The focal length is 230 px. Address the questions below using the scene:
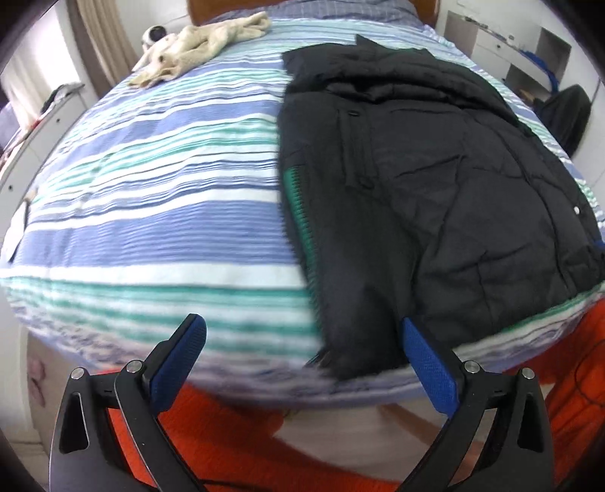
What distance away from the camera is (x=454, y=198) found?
146mm

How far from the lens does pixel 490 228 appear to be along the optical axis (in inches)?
5.12

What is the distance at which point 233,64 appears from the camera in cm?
36.5

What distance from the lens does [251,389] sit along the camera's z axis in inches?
4.90

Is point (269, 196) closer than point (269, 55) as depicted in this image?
Yes

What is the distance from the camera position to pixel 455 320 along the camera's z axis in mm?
110

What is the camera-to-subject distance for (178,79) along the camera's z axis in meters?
0.344

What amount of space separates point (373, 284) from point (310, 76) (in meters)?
0.294

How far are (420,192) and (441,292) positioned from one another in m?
0.075

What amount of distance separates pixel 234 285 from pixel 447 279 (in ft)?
0.431

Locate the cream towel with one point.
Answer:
(204, 41)

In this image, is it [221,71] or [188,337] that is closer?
[188,337]

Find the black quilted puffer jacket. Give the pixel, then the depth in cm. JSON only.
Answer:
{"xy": [434, 197], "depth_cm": 14.8}

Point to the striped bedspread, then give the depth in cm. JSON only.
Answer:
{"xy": [151, 211], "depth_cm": 18.3}

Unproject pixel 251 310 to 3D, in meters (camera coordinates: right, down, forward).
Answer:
(-0.032, 0.035, 0.140)

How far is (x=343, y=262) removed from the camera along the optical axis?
0.399ft

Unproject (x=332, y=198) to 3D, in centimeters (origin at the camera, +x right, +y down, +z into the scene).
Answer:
(1.8, -3.5, 14.5)

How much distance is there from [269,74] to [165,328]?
0.403 m

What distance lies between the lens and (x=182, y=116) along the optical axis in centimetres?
25.6

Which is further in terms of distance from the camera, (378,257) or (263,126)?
(263,126)
